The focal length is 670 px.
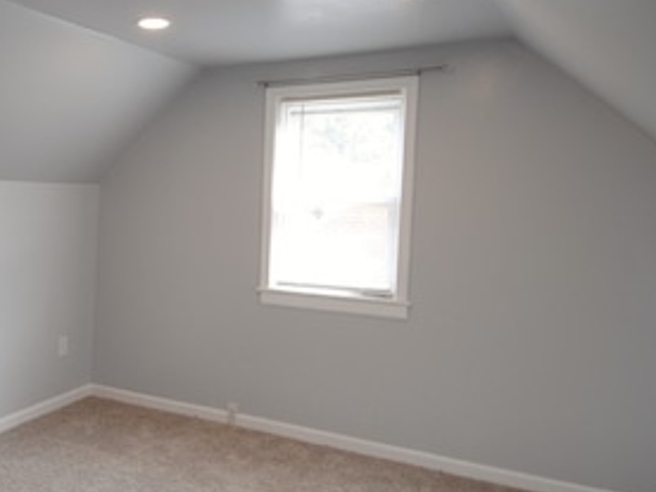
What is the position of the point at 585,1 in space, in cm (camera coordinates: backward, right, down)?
(-208, 68, -68)

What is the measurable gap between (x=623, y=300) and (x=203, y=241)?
2261 millimetres

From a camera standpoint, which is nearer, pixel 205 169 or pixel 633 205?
pixel 633 205

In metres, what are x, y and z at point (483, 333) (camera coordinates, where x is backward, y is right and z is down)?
(-3.76, 0.75, 0.46)

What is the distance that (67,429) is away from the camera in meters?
3.88

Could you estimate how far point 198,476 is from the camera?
3.42 m

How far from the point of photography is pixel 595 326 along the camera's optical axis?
3.59 metres

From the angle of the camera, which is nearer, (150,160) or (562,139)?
(562,139)

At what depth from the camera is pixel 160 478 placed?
3326 mm

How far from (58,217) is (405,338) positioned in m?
2.28

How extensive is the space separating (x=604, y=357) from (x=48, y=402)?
10.5 ft

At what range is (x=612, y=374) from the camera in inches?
141

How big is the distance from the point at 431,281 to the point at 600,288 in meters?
0.77

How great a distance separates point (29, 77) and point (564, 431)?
3174 mm

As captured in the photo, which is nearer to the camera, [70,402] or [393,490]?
[393,490]

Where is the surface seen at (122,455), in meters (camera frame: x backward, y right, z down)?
(-3.57, -1.15, 1.16)

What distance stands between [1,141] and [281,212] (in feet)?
5.55

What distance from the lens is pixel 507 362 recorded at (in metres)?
3.73

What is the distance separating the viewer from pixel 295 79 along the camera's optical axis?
13.1ft

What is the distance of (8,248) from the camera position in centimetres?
378

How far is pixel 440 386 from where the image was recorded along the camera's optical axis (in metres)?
3.84
